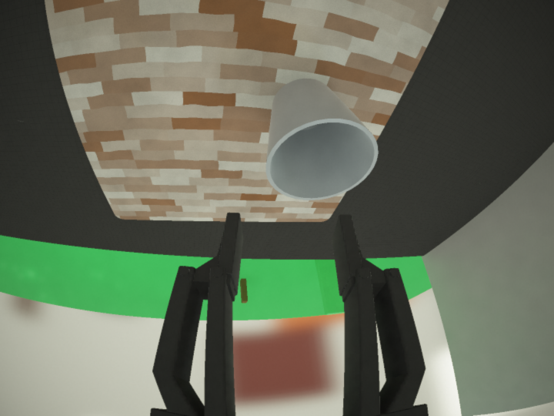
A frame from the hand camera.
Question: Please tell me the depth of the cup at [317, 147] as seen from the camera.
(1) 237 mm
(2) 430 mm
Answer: 1

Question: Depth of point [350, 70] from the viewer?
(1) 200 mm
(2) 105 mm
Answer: 1

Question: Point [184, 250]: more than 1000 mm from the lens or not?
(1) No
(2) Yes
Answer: 1

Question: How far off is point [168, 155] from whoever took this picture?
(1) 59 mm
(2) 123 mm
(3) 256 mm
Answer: 3

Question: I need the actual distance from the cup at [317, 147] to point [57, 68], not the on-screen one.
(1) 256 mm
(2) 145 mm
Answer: 1

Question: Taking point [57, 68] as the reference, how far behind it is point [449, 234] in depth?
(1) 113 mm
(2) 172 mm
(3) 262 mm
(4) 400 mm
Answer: 4

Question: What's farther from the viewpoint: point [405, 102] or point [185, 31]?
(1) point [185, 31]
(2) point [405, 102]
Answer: 2

